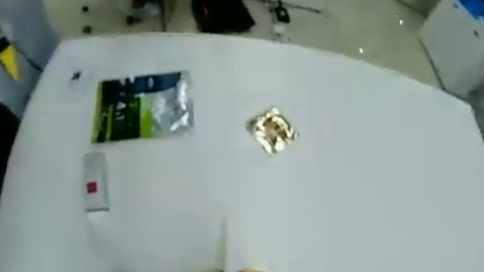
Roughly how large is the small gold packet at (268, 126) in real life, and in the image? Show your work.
Real size ≈ 6.5 cm
Opposite edges: (258, 114), (285, 146)
Size in pixels = √((285 − 258)² + (146 − 114)²) = 42 px
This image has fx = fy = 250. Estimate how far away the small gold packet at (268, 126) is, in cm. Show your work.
Distance = focal length × real size / size in pixels = 250 × 6.5 / 42 = 38.7 cm
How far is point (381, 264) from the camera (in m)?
0.309
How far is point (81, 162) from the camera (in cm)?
31.4
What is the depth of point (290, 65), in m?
0.419
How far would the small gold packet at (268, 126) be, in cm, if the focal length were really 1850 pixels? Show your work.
Distance = focal length × real size / size in pixels = 1850 × 6.5 / 42 = 286.3 cm
